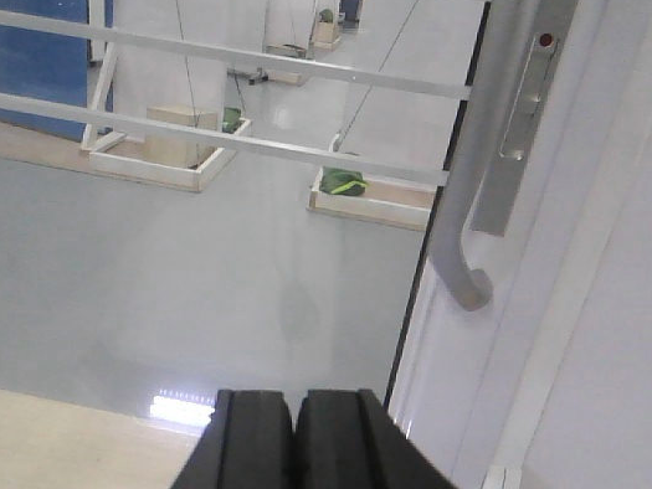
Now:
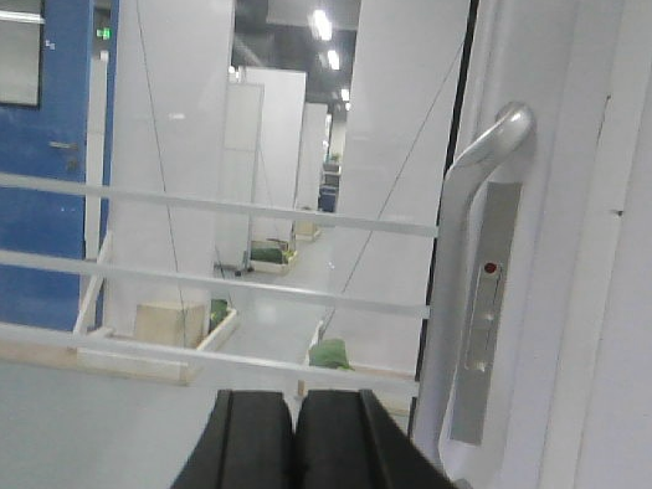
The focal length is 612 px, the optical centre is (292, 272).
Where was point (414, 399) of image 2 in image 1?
[440, 188]
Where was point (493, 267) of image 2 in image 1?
[549, 39]
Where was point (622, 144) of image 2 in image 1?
out of view
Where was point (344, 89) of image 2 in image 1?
out of view
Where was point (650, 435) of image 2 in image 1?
out of view
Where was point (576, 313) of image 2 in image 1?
[635, 100]
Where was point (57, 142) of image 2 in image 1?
out of view
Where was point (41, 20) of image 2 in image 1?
out of view
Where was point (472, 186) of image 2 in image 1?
out of view
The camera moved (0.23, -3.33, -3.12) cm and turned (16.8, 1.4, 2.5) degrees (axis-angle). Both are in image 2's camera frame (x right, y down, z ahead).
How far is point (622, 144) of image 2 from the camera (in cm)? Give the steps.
In image 1: out of view, so can't triangulate
Estimated depth ≈ 47.5 cm
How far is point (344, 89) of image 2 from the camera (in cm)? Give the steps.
In image 1: out of view, so can't triangulate
Estimated depth ≈ 52.1 cm
